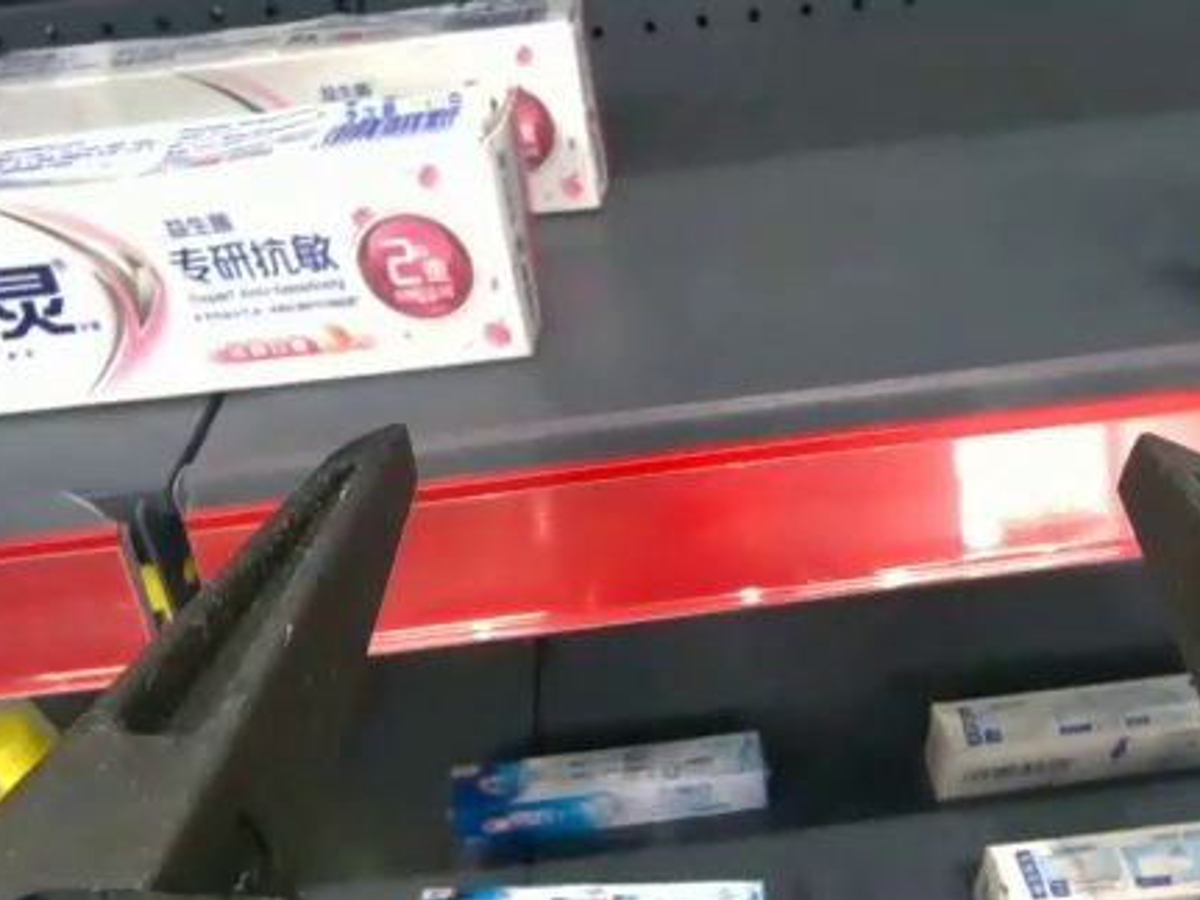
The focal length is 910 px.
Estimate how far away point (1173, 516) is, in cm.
11.4
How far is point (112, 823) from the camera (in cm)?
6.9
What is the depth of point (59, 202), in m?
0.211
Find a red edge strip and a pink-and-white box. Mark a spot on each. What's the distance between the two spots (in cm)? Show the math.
Red edge strip: at (970, 497), depth ≈ 22.2 cm
Pink-and-white box: at (271, 249), depth ≈ 22.1 cm
Gap in the image plane ≈ 18.2 cm
Depth gap = 22.2 - 22.1 = 0.1 cm
Straight-line distance = √(gap in the image plane² + depth gap²) = √(18.2² + 0.1²) = 18.2 cm
